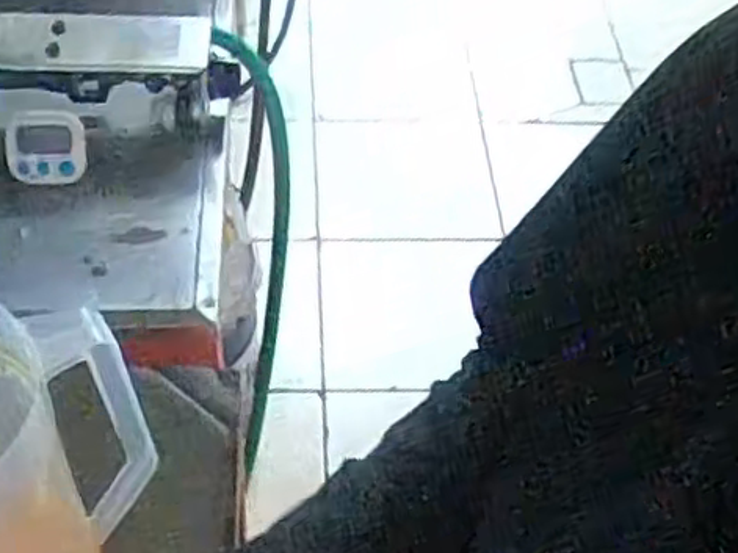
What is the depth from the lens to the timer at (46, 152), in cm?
80.0
